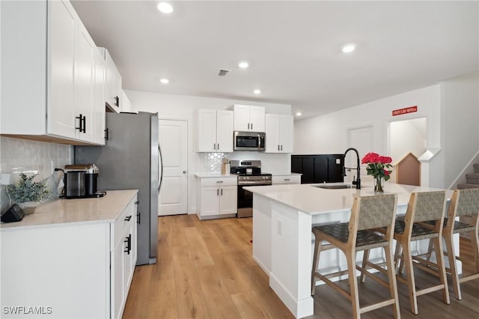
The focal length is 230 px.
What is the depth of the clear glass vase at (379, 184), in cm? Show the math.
Edge pixels: (379, 176), (379, 192)
True size ≈ 16.1 cm
Size in the image = 192 − 176 = 16 px
Distance from the camera = focal length × true size / size in the image = 230 × 16.1 / 16 = 231.4 cm
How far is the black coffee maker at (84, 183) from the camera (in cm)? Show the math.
Edge pixels: (63, 192), (106, 192)
True size ≈ 37.0 cm
Size in the image = 106 − 63 = 43 px
Distance from the camera = focal length × true size / size in the image = 230 × 37.0 / 43 = 197.9 cm
